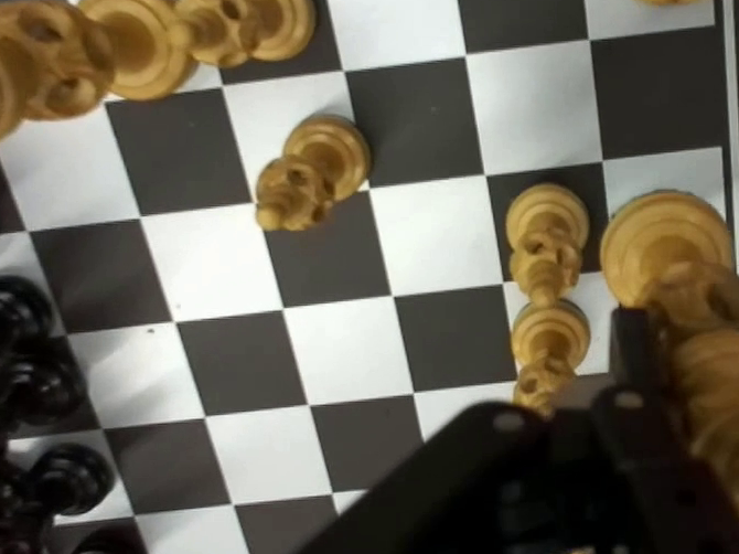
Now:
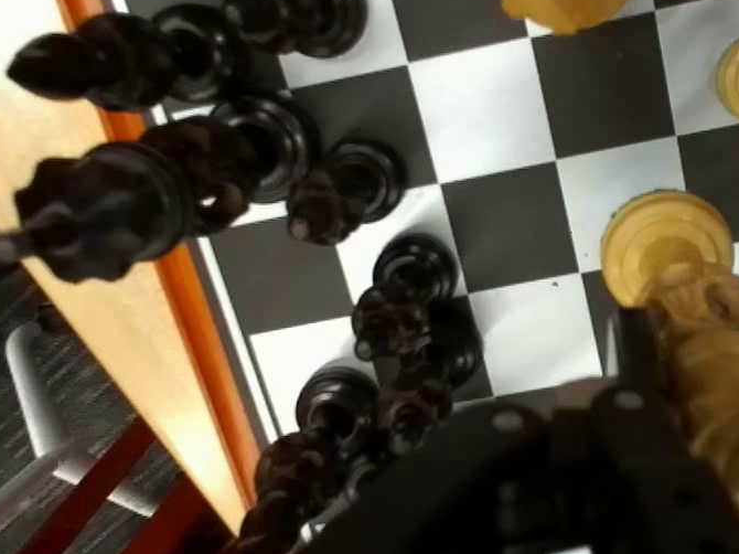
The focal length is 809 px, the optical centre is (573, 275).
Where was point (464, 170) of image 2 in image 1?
[52, 220]
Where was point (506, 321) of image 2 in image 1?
[106, 361]
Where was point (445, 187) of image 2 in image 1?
[33, 235]
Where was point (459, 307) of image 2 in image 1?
[56, 347]
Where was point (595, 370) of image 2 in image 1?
[198, 411]
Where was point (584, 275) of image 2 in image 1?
[178, 324]
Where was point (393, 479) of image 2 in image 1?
on the gripper
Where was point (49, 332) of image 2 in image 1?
out of view
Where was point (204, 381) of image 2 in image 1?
out of view
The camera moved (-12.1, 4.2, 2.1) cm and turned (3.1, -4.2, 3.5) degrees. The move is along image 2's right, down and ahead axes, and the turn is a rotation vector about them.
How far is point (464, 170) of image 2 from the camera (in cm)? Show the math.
Same point in image 1: (52, 220)
Lens distortion: small
Without the rotation = (52, 220) rotated by (-3.1, 4.2, -3.5) degrees = (132, 294)
Disparity in x = 132 - 464 = -332 px
Pixels from centre = 132 - 573 = -441 px
Depth = (focal length · move right - pixels from centre · move ahead) / disparity = (809 · (-12.1) - (-441) · 2.1) / (-332) = (-9788.9 - (-926.1)) / (-332) = -8862.8 / (-332) = 26.7 cm
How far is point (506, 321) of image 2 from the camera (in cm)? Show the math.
Same point in image 1: (106, 361)
Lens distortion: small
Without the rotation = (106, 361) rotated by (-3.1, 4.2, -3.5) degrees = (186, 427)
Disparity in x = 186 - 506 = -320 px
Pixels from centre = 186 - 573 = -387 px
Depth = (focal length · move right - pixels from centre · move ahead) / disparity = (809 · (-12.1) - (-387) · 2.1) / (-320) = (-9788.9 - (-812.7)) / (-320) = -8976.2 / (-320) = 28.1 cm
